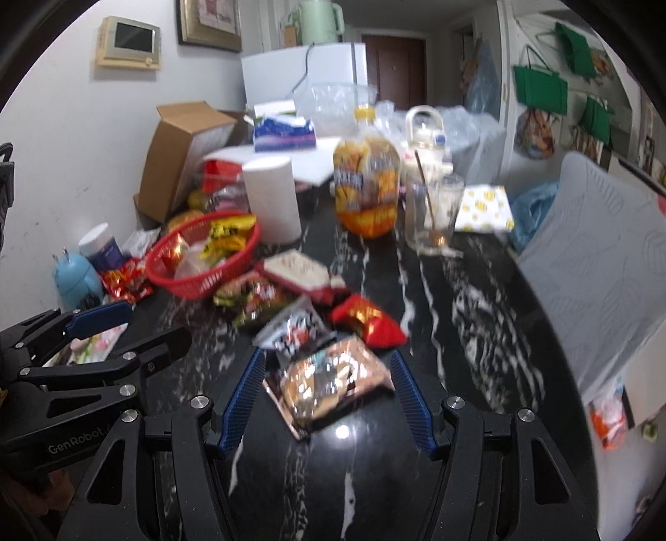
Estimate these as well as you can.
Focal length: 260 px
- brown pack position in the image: (333, 383)
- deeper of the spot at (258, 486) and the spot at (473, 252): the spot at (473, 252)
